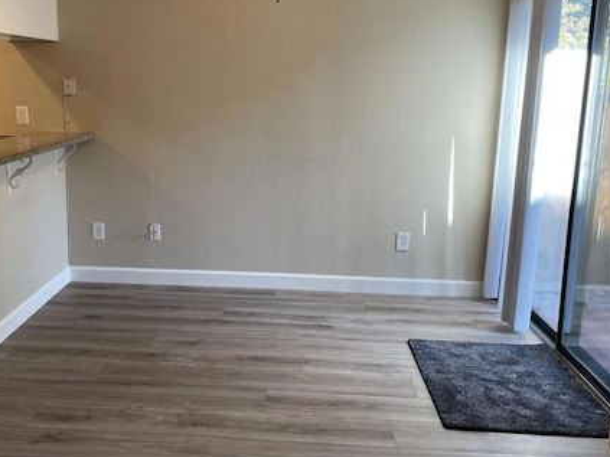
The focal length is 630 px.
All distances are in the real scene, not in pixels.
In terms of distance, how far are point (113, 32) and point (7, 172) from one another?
4.08 feet

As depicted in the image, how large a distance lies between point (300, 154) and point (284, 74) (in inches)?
21.6

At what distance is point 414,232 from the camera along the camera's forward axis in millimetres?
4422

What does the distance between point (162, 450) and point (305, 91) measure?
2510 mm

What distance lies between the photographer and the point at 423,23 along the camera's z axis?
4.10 m

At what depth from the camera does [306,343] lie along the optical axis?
11.9 ft

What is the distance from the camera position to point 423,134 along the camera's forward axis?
4.26m

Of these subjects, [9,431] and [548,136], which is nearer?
[9,431]

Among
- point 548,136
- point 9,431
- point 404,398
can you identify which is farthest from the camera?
point 548,136

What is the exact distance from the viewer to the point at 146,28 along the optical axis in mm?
4068

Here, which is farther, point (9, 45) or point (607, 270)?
point (9, 45)

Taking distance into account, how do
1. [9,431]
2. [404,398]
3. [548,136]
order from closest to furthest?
[9,431] → [404,398] → [548,136]

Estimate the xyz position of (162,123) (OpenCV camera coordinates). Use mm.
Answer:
(-974, -718, 4220)

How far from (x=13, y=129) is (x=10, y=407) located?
2.05 metres

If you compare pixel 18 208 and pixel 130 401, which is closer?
pixel 130 401

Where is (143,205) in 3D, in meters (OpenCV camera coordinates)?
(-1.13, -0.16, 4.36)

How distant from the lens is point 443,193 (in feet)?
14.3

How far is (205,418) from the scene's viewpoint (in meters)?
2.77

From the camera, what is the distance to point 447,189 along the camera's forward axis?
435cm

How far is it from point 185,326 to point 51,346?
2.54 feet

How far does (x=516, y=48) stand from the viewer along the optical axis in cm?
395

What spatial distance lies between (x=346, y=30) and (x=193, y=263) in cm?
190

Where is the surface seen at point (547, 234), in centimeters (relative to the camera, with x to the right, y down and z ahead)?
(142, 3, 389)
